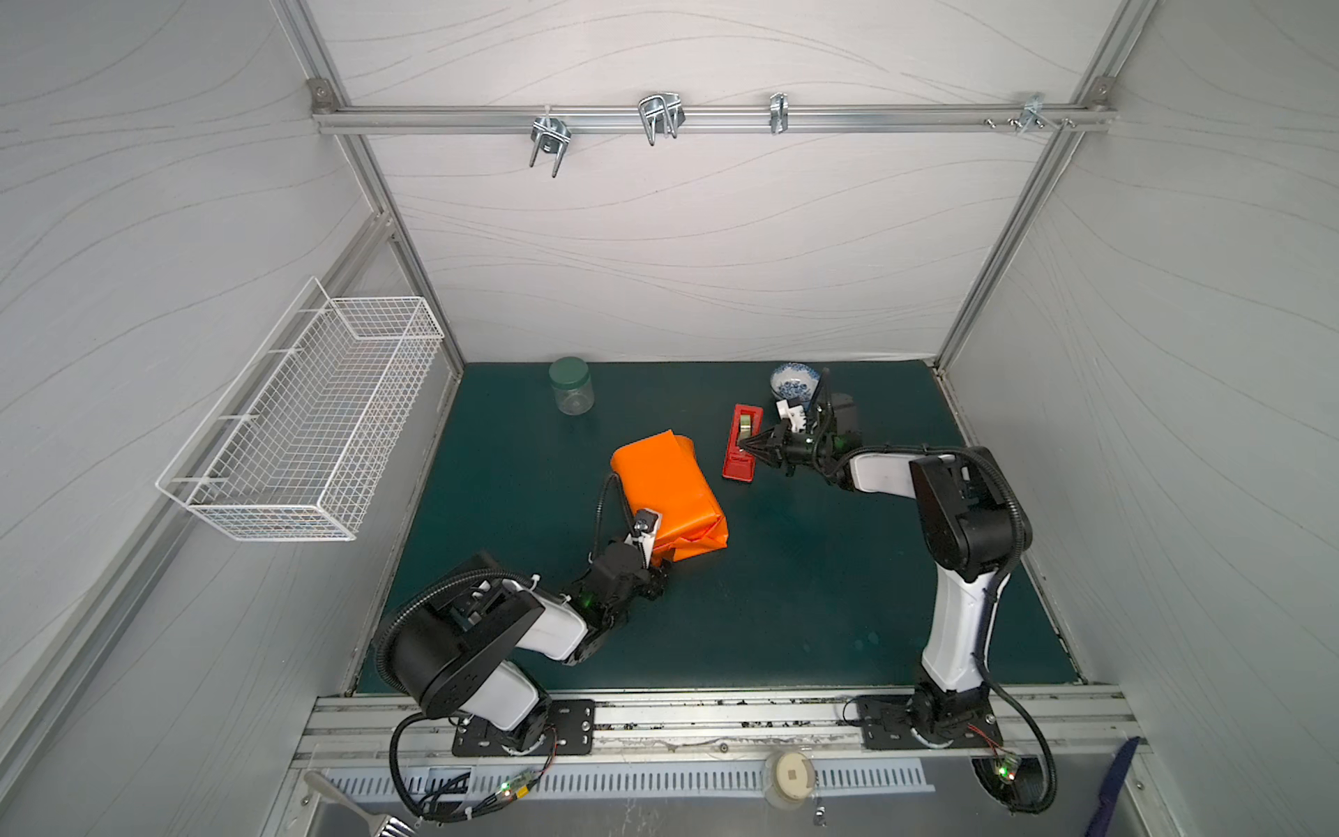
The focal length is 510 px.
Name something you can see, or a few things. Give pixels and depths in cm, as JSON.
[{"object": "white wire basket", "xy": [314, 439], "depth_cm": 70.5}, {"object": "aluminium cross rail", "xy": [326, 118], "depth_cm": 78.7}, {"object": "green lid glass jar", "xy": [570, 376], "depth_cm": 107.7}, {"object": "right metal bracket", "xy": [1032, 113], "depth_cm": 78.6}]
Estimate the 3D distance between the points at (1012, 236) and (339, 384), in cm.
122.4
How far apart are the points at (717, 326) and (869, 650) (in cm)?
71.5
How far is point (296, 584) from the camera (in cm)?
73.4
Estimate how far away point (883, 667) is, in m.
0.800
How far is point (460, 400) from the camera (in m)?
1.191
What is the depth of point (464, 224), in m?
0.993
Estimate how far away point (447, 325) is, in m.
1.172
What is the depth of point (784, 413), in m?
0.973
